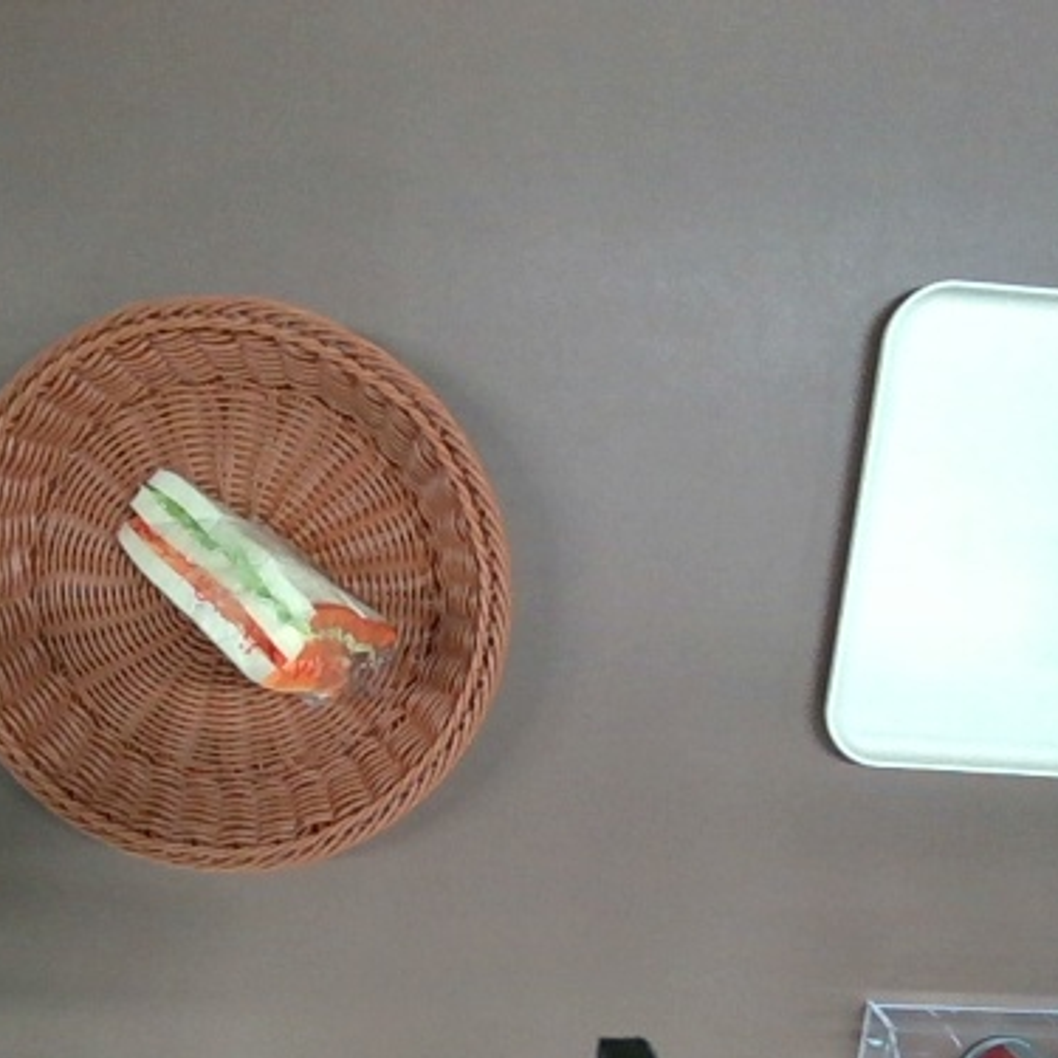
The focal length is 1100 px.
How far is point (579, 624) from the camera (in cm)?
61.9
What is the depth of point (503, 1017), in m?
0.675
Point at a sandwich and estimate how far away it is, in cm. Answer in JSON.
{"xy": [272, 613], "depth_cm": 50.0}
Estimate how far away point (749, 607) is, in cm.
61.8
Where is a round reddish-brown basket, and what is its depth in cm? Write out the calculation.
Position in the image: (91, 689)
Opposite edges: (221, 297), (221, 867)
Size in the image = 867 - 297 = 570 px
True size ~ 29.2 cm
Distance from the camera = focal length * true size / size in the image = 1100 * 29.2 / 570 = 56.4 cm
